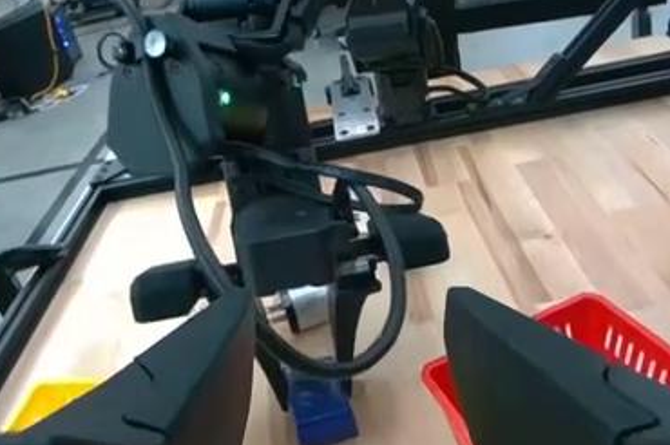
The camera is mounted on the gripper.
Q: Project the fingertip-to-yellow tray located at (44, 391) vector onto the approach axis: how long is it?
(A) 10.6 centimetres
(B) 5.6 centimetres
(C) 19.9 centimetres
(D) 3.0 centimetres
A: (C) 19.9 centimetres
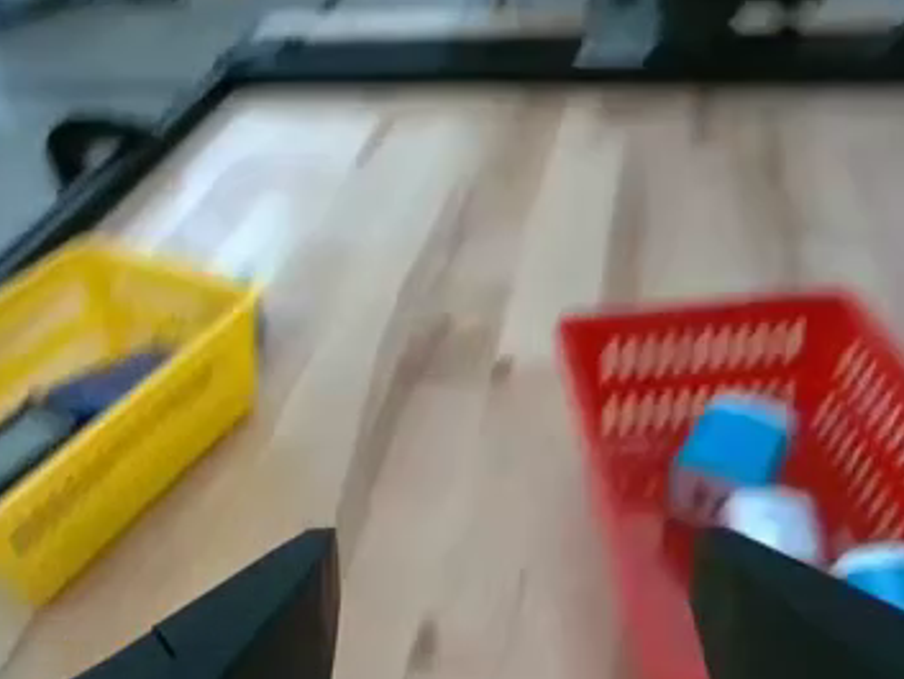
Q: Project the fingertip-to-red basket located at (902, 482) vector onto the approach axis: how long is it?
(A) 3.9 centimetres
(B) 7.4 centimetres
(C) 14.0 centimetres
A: (C) 14.0 centimetres
